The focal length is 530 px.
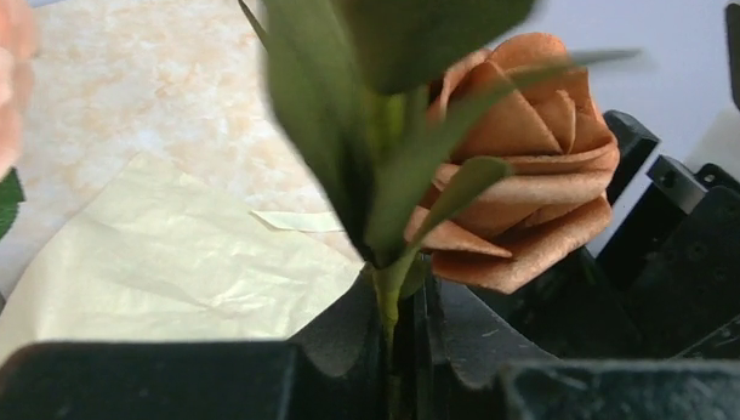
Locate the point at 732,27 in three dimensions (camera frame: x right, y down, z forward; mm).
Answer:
(103, -52, 138)

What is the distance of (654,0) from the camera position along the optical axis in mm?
539

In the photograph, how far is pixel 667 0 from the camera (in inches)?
20.95

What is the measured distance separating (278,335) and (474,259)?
4.0 centimetres

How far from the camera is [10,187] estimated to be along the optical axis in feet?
0.732

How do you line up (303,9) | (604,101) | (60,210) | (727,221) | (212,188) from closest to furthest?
1. (303,9)
2. (727,221)
3. (60,210)
4. (212,188)
5. (604,101)

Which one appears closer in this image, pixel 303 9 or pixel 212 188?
pixel 303 9

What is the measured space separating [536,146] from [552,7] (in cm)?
59.8

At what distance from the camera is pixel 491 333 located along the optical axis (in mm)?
84

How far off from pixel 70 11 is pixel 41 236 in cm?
31.2

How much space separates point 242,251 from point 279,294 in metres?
0.060

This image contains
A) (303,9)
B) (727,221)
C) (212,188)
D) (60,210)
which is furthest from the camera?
(212,188)

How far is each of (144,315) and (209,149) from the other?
0.205 metres

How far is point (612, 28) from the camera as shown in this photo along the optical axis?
58.1 cm

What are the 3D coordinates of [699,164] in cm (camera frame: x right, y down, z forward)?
(11.4, -1.6, 17.1)

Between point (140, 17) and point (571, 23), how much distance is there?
545 mm

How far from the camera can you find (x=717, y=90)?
0.550 metres

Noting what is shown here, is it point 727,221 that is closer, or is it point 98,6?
point 727,221

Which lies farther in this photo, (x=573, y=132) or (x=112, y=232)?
(x=112, y=232)

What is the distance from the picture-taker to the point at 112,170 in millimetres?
555

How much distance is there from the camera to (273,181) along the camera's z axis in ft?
2.026

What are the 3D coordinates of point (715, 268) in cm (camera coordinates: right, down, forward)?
(10.0, 1.7, 14.4)

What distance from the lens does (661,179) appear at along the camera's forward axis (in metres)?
0.174
